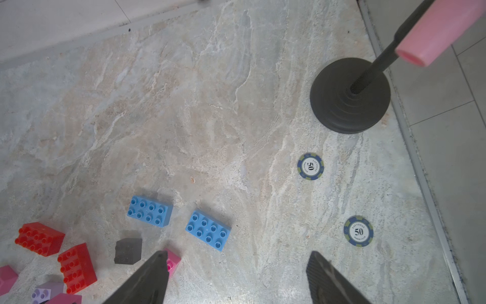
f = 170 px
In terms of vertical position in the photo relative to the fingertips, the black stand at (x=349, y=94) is further up.
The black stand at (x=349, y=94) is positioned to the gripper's right.
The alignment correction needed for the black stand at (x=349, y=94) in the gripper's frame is 172 mm to the right and 56 mm up.
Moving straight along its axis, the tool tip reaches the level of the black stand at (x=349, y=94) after 214 mm.
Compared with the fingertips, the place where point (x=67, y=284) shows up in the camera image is lower.
